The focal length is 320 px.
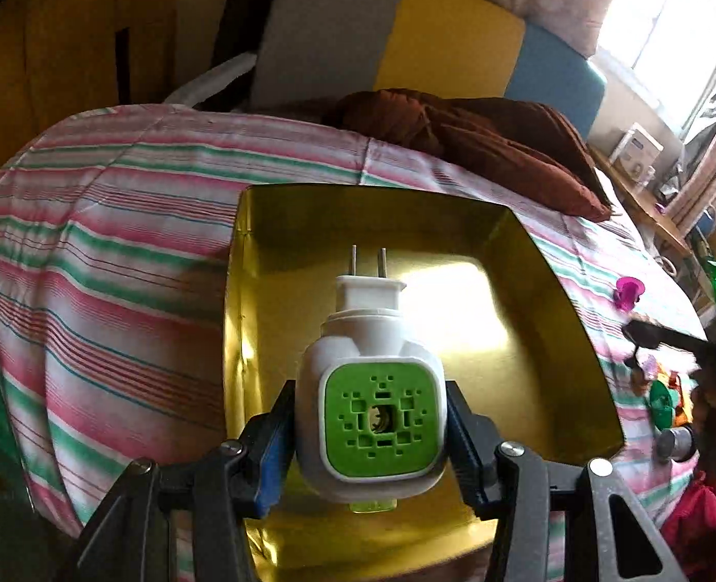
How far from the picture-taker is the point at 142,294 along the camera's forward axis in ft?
0.730

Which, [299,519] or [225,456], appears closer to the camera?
[225,456]

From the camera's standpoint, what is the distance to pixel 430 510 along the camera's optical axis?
0.172 m

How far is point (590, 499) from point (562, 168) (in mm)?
591

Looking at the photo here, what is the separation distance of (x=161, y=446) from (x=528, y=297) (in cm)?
34.2

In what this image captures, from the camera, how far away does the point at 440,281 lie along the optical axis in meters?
0.293

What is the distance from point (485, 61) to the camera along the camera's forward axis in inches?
27.57

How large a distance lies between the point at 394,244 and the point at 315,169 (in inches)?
5.71

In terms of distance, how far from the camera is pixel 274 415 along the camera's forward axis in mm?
91

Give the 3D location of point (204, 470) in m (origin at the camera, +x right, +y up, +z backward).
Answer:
(-0.039, -0.044, -0.063)

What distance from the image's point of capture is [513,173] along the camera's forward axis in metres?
0.434

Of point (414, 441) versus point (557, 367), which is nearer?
point (414, 441)

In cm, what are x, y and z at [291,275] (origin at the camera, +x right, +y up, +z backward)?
(-5.6, 1.4, -26.3)

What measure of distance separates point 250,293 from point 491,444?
0.211 metres

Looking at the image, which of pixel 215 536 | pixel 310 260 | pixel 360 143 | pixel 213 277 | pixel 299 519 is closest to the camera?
pixel 215 536

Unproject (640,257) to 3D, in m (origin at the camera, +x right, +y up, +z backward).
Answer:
(0.642, 0.085, -0.506)

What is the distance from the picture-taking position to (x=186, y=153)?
0.343m

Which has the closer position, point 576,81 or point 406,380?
point 406,380

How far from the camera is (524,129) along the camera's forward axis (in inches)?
21.16

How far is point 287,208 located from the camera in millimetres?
265

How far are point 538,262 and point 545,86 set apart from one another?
0.873 meters

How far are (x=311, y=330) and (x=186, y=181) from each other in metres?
0.237

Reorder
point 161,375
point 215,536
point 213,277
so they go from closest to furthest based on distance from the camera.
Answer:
point 215,536 → point 161,375 → point 213,277
